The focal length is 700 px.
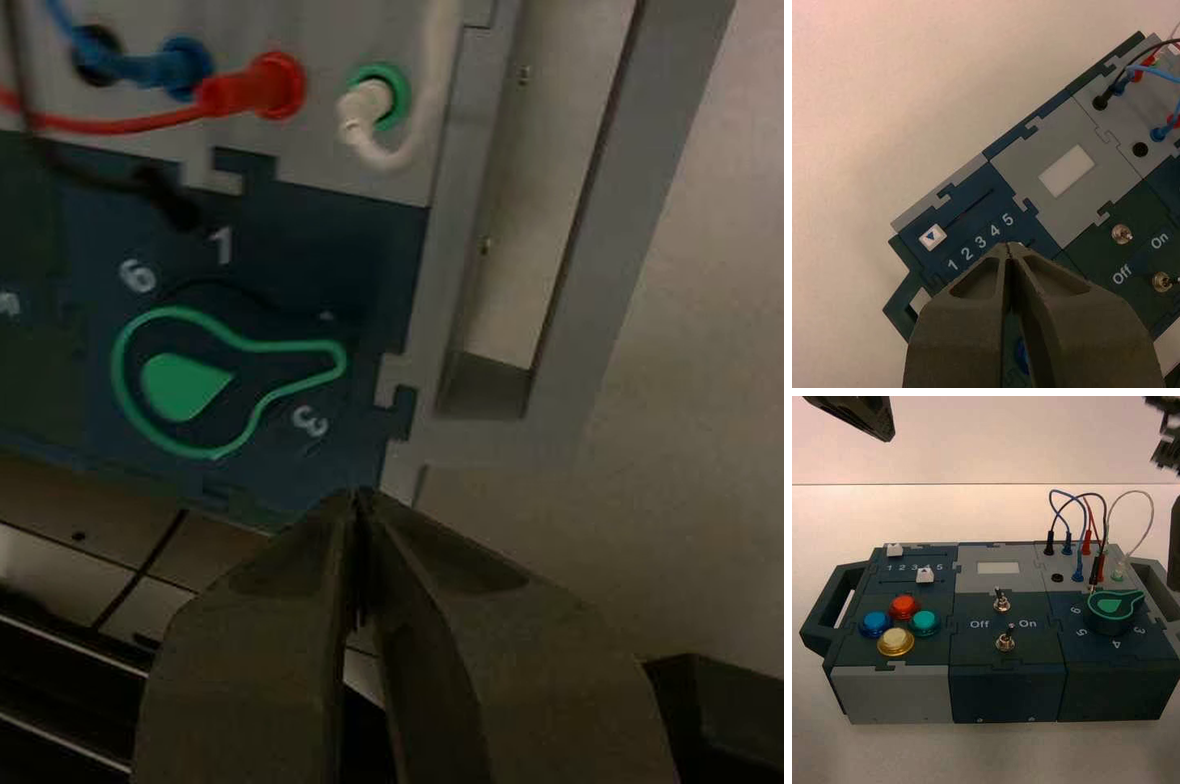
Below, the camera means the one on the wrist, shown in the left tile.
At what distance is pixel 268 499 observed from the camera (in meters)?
0.209

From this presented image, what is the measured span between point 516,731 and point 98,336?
16.7cm

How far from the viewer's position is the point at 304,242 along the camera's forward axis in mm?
169

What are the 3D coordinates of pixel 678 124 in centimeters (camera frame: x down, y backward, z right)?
(-5.2, -14.0, 5.5)

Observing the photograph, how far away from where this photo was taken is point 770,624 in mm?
295

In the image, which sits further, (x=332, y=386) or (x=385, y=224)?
(x=332, y=386)

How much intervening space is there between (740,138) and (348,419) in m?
0.143

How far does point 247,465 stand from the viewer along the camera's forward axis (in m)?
0.205

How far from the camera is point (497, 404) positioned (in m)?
0.182

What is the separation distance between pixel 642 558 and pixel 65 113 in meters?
0.261

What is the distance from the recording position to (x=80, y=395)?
209 mm

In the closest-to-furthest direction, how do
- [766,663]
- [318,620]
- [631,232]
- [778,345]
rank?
[318,620]
[631,232]
[766,663]
[778,345]

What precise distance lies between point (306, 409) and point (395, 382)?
0.089ft

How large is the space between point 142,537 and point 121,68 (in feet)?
1.464

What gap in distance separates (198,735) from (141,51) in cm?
14.9

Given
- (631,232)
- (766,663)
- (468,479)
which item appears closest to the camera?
(631,232)

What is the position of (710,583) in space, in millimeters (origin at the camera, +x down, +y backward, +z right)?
(77, -292, 126)

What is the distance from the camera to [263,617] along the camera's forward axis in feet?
0.268

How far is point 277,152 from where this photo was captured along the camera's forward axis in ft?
0.524

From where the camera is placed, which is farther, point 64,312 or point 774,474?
point 774,474

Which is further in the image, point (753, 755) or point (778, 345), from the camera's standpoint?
point (778, 345)

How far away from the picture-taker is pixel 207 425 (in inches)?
6.93

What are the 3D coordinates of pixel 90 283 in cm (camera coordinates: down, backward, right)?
(-3.1, -18.9, -8.6)
